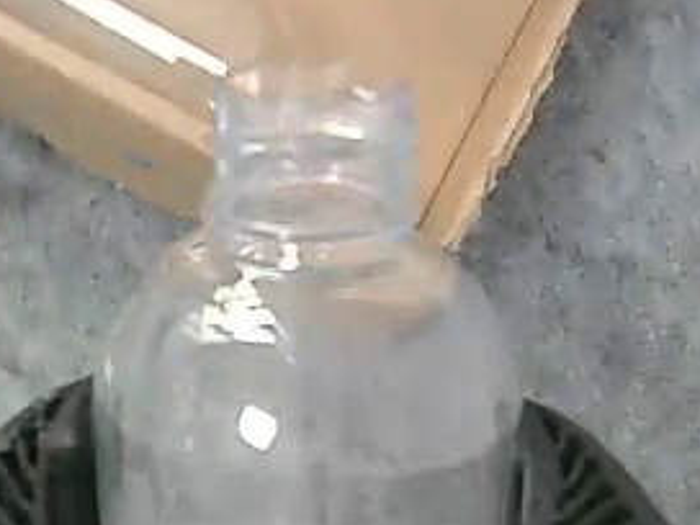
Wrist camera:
The estimated depth of pixel (x=351, y=387) from the camera is 11.8 cm.
Looking at pixel (x=672, y=307) and pixel (x=325, y=521), the one further back is pixel (x=672, y=307).
From the lens, pixel (x=431, y=456) is about 11.8 cm away.
Seen from the camera, of pixel (x=81, y=145) and pixel (x=510, y=34) the further one is pixel (x=510, y=34).
The real-world distance between pixel (x=325, y=521) and pixel (x=672, y=307) is approximately 18.3 cm.
Looking through the camera, pixel (x=176, y=9) is about 27.8 cm away.
